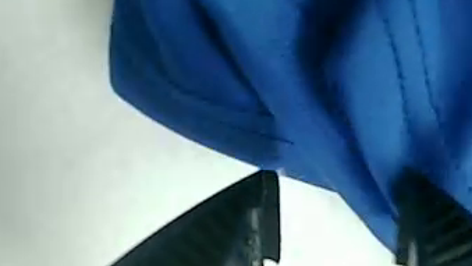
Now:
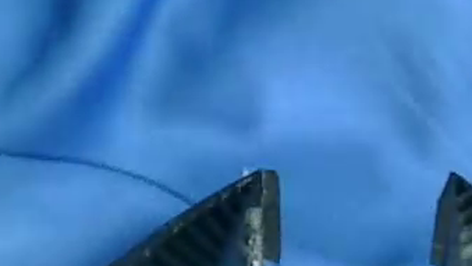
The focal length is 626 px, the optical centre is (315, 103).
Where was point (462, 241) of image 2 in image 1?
on the gripper
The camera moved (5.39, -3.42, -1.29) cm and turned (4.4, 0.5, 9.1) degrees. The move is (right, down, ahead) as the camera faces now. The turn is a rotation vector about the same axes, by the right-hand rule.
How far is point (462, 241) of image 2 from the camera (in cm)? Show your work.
Same point in image 1: it moves with the camera, so can't triangulate
Depth ≈ 10.6 cm
